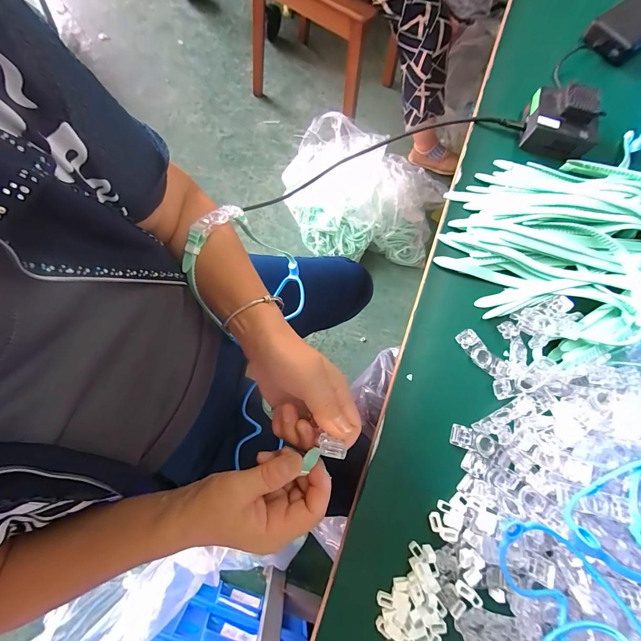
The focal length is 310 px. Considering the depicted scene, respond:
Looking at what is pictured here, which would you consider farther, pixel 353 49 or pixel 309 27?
pixel 309 27

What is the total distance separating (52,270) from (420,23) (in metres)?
1.133

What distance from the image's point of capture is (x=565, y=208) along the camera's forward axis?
348 mm

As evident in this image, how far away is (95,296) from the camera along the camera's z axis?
0.705 feet

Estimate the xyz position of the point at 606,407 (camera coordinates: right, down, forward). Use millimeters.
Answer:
(269, 82, 290)

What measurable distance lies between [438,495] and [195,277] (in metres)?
0.313

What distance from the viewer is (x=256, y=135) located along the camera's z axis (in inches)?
50.97

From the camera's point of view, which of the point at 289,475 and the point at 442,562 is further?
the point at 442,562

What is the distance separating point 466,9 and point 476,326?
67.86 inches

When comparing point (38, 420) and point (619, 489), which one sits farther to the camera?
point (619, 489)

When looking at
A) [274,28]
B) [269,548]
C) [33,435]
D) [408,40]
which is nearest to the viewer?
[33,435]

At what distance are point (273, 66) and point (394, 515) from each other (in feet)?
5.791

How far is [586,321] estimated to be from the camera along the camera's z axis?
330mm

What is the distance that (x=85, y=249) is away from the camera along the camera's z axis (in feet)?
0.651

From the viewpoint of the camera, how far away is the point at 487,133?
0.401m

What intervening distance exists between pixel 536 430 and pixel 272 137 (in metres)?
1.382

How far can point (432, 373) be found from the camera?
0.318 meters

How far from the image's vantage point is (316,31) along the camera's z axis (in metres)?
1.406

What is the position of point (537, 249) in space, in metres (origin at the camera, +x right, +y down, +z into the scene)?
(0.246, -0.081, 0.350)

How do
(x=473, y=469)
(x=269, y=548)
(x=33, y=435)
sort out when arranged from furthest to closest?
(x=473, y=469) → (x=269, y=548) → (x=33, y=435)

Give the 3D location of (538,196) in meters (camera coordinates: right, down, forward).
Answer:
(0.255, -0.145, 0.361)

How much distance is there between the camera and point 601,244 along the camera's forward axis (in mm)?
346

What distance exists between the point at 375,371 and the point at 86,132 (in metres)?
0.855
